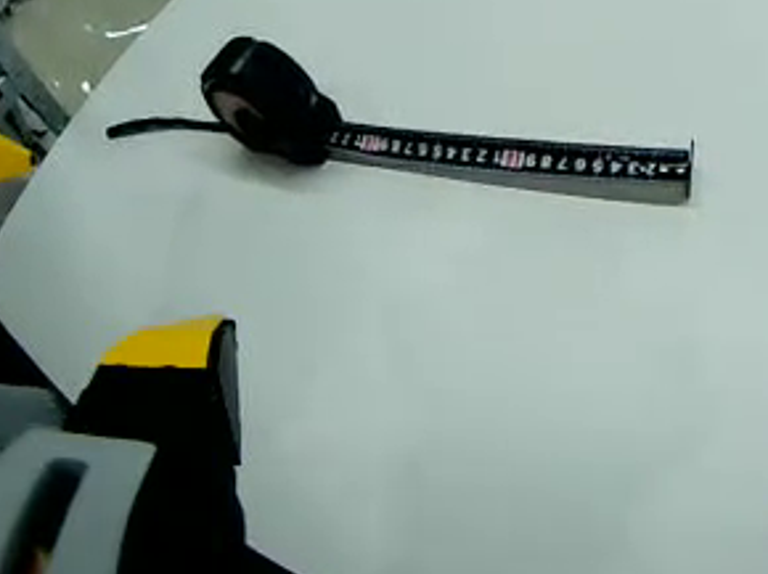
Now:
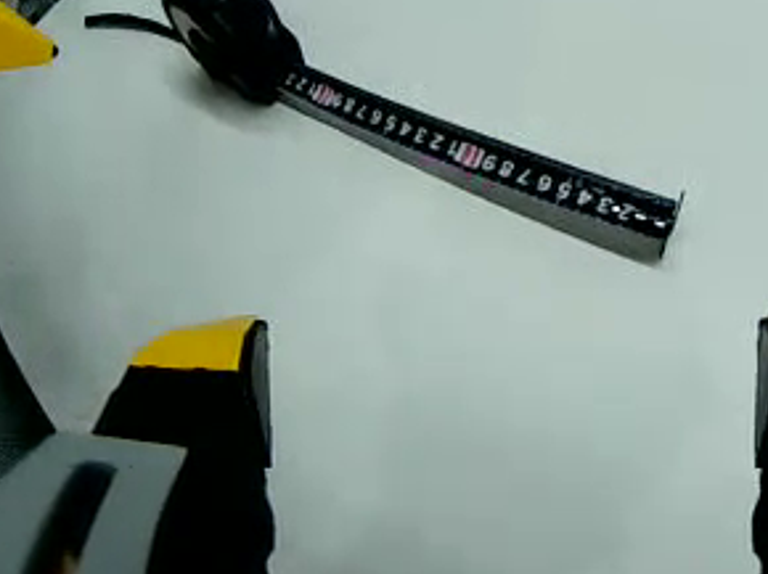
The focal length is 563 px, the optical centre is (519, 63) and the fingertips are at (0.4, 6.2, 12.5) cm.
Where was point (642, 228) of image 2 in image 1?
[668, 177]
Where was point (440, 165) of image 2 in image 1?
[488, 173]
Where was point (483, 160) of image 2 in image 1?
[525, 159]
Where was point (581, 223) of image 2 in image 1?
[618, 187]
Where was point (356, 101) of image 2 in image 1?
[401, 141]
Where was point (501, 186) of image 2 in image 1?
[545, 176]
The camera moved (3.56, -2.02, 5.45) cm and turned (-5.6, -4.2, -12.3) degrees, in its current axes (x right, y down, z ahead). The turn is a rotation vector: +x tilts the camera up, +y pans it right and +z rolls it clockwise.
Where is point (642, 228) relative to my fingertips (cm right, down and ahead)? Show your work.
Same point in image 1: (668, 177)
Lens distortion: small
Corrected for the turn = (668, 177) rotated by (5.6, 4.2, 12.3) degrees = (688, 156)
Disparity in y = 156 - 228 = -72 px
Pixels from centre = 156 - 63 = 93 px
Depth = (focal length · move down - pixels from centre · move ahead) / disparity = (563 · (-2.02) - 93 · 5.45) / (-72) = (-1137.26 - 506.85) / (-72) = -1644.11 / (-72) = 22.8 cm
Right of the camera ≈ 5.3 cm
Down from the camera ≈ 7.1 cm
Offset = (right, down, depth) - fingertips = (5.3, 7.1, 22.8) - (0.4, 6.2, 12.5) = (4.9, 0.9, 10.3) cm
Between the fingers? no
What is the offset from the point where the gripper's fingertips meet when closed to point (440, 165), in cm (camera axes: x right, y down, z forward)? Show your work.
Same point in image 1: (488, 173)
Lens distortion: small
Corrected for the turn = (488, 173) rotated by (5.6, 4.2, 12.3) degrees = (513, 112)
Disparity in x = 513 - 440 = 73 px
Pixels from centre = 513 - 519 = -6 px
Depth = (focal length · move right - pixels from centre · move ahead) / disparity = (563 · 3.56 - (-6) · 5.45) / 73 = (2004.28 - (-32.7)) / 73 = 2036.98 / 73 = 27.9 cm
Right of the camera = (x - centre x) · depth / focal length = (440 - 519) · 27.9 / 563 = -3.9 cm
Down from the camera = (y - centre y) · depth / focal length = (165 - 63) · 27.9 / 563 = 5.1 cm
Offset = (right, down, depth) - fingertips = (-3.9, 5.1, 27.9) - (0.4, 6.2, 12.5) = (-4.3, -1.1, 15.4) cm
Between the fingers? no
